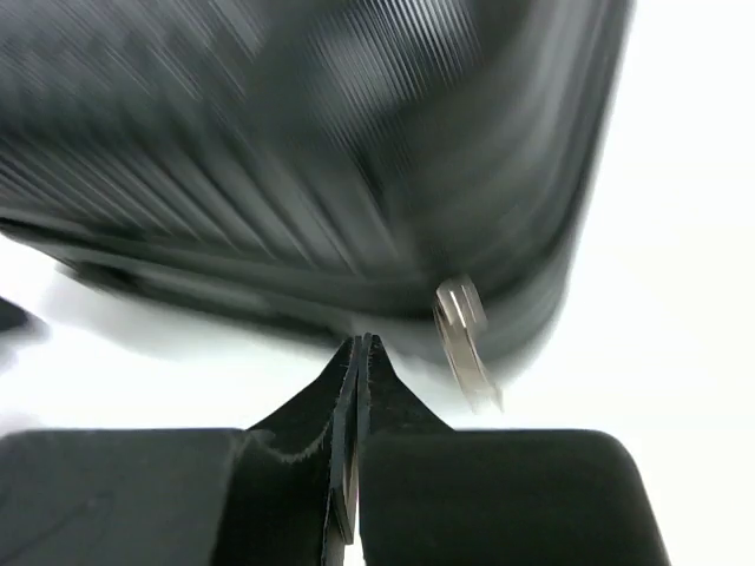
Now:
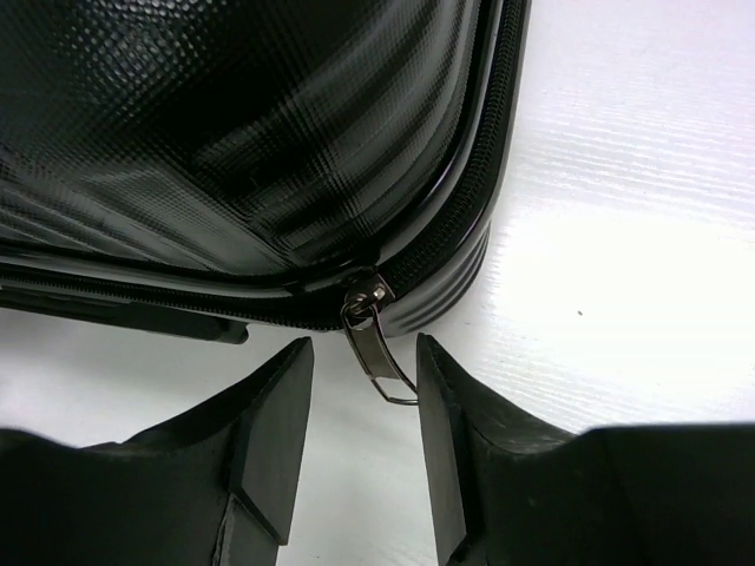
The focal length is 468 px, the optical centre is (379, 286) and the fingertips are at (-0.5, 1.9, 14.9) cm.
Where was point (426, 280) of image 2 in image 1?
[506, 293]
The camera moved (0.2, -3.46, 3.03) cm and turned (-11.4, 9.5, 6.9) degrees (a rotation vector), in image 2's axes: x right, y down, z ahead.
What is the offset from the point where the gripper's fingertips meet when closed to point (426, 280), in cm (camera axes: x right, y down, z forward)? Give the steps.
Match in image 1: (506, 293)
Lens distortion: small
Corrected for the turn = (506, 293) rotated by (11.4, -9.5, -6.9) degrees = (421, 189)
Disparity in y = 189 - 280 = -91 px
Pixels from centre = 189 - 286 = -97 px
Depth = (focal length · move down - pixels from centre · move ahead) / disparity = (468 · (-3.46) - (-97) · 3.03) / (-91) = (-1619.28 - (-293.91)) / (-91) = -1325.37 / (-91) = 14.6 cm
Right of the camera = (x - centre x) · depth / focal length = (426 - 379) · 14.6 / 468 = 1.5 cm
Down from the camera = (y - centre y) · depth / focal length = (280 - 286) · 14.6 / 468 = -0.2 cm
Offset = (right, down, depth) - fingertips = (1.5, -0.2, 14.6) - (-0.5, 1.9, 14.9) = (2.0, -2.1, -0.3) cm
Is that point where the fingertips would close? maybe
